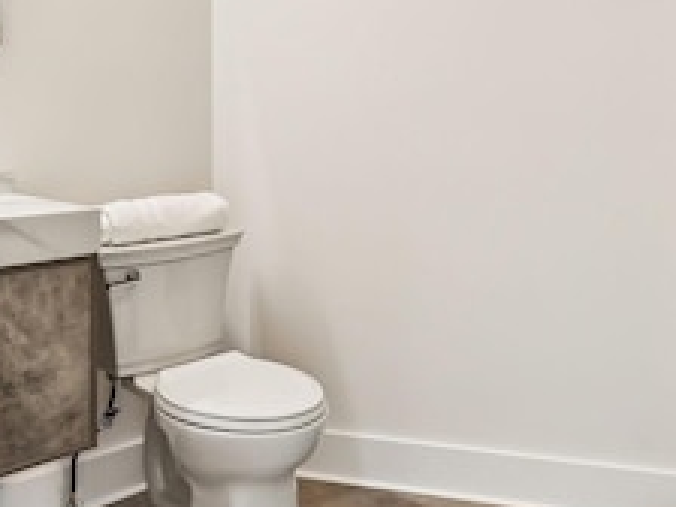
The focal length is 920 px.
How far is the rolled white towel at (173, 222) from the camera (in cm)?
251.8
